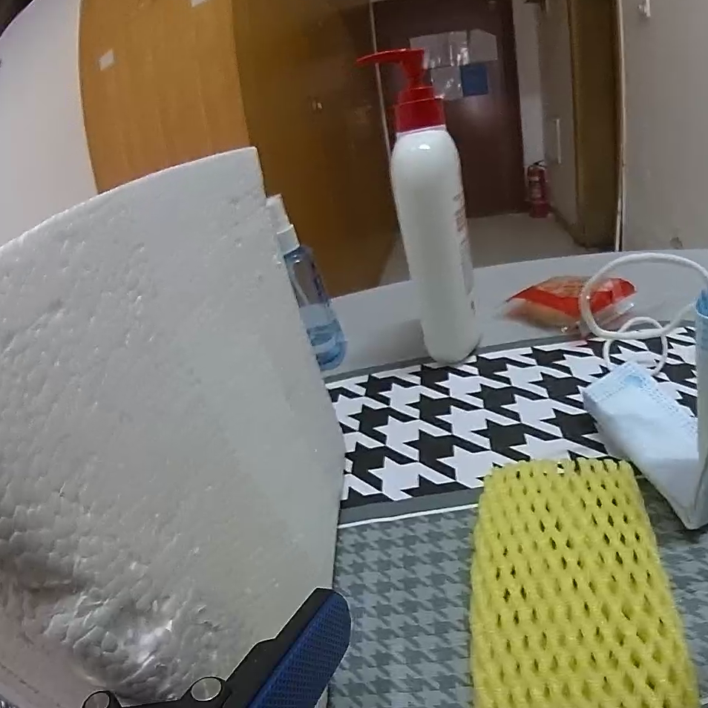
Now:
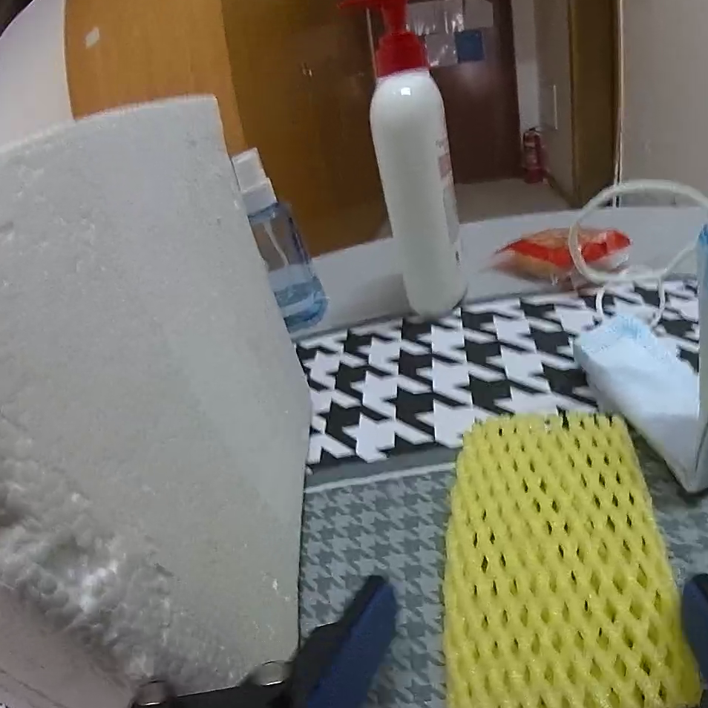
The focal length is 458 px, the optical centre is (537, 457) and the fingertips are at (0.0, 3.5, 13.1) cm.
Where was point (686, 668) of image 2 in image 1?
[687, 684]
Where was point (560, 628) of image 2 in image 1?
[575, 651]
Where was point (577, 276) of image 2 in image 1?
[585, 327]
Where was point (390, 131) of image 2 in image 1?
[410, 187]
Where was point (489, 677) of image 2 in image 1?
[513, 694]
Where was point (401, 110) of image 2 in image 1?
[421, 166]
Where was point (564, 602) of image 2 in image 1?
[578, 629]
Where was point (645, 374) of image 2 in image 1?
[649, 421]
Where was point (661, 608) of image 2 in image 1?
[665, 633]
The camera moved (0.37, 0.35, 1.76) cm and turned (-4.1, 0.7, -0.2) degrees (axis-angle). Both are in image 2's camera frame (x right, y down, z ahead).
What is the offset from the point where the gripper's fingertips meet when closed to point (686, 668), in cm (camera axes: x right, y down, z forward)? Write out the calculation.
Same point in image 1: (687, 684)
Lens distortion: too large to triangulate
Depth by eye ≈ 11.4 cm
Right of the camera ≈ 4.2 cm
Down from the camera ≈ 5.9 cm
Offset = (right, down, depth) − fingertips = (4.2, 5.9, 11.4) − (0.0, 3.5, 13.1) = (4.2, 2.4, -1.7) cm
Between the fingers? no
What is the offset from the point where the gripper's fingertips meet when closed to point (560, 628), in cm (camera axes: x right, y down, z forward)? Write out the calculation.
Same point in image 1: (575, 651)
Lens distortion: too large to triangulate
Depth by eye ≈ 12.2 cm
Right of the camera ≈ 0.6 cm
Down from the camera ≈ 4.8 cm
Offset = (right, down, depth) − fingertips = (0.6, 4.8, 12.2) − (0.0, 3.5, 13.1) = (0.6, 1.3, -0.9) cm
Between the fingers? maybe
